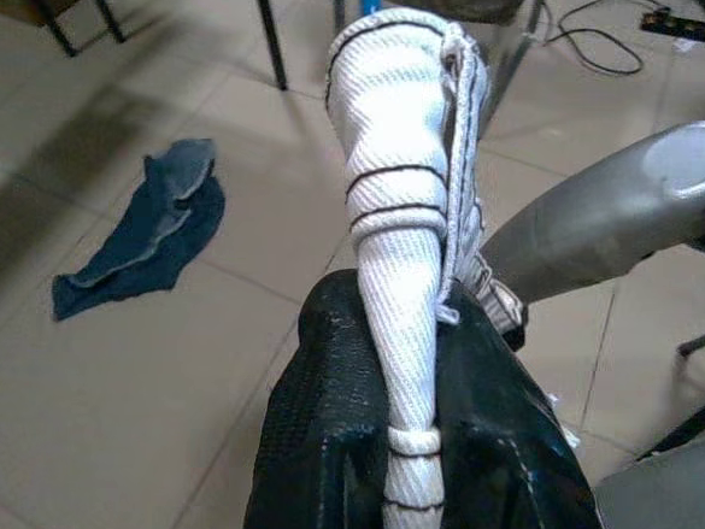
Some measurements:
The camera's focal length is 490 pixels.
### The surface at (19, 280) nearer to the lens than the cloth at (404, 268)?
Nope

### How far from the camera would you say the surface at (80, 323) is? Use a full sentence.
Relative to the camera, the surface at (80, 323) sits at a depth of 96.0 cm.

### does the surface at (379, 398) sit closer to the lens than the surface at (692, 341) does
Yep

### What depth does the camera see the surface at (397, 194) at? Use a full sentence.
The z-distance from the camera to the surface at (397, 194) is 6.8 cm.

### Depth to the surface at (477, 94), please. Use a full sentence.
Relative to the camera, the surface at (477, 94) sits at a depth of 8.0 cm.

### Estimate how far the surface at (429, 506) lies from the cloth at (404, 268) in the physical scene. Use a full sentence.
The 3D distance between the cloth at (404, 268) and the surface at (429, 506) comes to 3.1 cm.

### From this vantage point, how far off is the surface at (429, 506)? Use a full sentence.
Along the camera's viewing axis, the surface at (429, 506) is 6.2 cm out.

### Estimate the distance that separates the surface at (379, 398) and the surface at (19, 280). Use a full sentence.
The vector from the surface at (379, 398) to the surface at (19, 280) has a length of 117.5 cm.

